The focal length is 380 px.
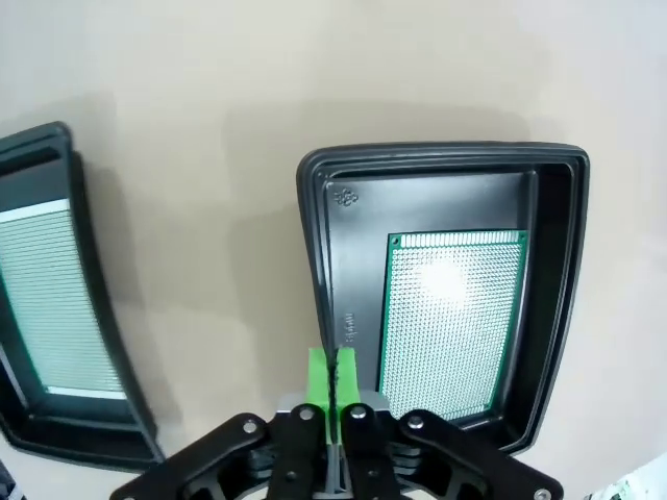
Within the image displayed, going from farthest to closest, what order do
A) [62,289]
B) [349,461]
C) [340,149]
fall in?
[62,289] > [340,149] > [349,461]

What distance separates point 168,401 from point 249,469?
0.13 m

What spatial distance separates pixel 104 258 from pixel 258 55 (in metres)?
0.12

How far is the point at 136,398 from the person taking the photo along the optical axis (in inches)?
6.77

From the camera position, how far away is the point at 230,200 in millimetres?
168

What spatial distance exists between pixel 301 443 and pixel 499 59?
188 mm

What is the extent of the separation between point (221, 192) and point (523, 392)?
0.625 feet

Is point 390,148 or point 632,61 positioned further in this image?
point 632,61

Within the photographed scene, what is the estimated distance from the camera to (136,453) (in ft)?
0.59

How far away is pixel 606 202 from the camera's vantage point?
0.619 feet

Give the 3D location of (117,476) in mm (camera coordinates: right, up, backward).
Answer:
(-163, -167, -214)

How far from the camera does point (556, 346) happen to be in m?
0.17

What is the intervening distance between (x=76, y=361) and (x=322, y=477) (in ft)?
0.59

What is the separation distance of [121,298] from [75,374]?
0.07 m

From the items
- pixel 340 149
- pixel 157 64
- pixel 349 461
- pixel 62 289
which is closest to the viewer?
pixel 349 461

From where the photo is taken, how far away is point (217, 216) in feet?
0.56

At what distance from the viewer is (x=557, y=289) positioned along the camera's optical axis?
0.16 m

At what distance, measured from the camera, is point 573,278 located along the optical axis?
15.4 centimetres

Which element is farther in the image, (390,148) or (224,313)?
(224,313)

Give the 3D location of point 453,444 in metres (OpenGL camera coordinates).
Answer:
(0.033, -0.051, -0.090)

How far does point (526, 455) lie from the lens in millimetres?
245

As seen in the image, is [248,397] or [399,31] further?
[248,397]

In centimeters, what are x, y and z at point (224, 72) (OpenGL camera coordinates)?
(-4.9, 8.2, -15.1)
